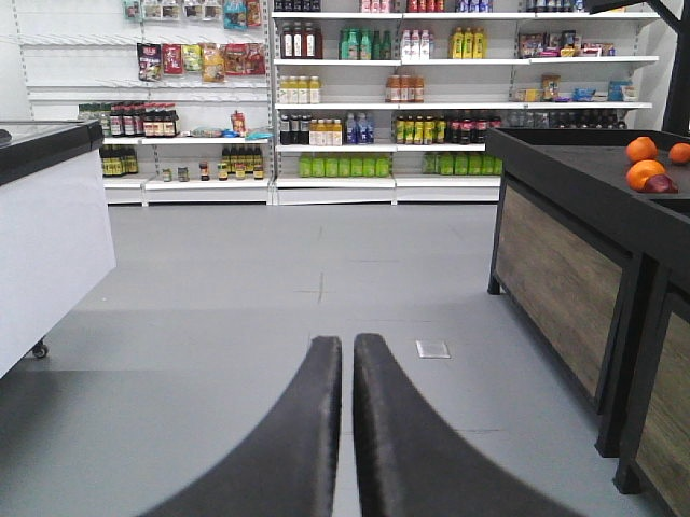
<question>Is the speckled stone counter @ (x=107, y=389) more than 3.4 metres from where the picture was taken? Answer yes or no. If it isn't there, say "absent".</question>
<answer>absent</answer>
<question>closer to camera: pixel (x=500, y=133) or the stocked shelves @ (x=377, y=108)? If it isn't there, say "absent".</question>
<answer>pixel (x=500, y=133)</answer>
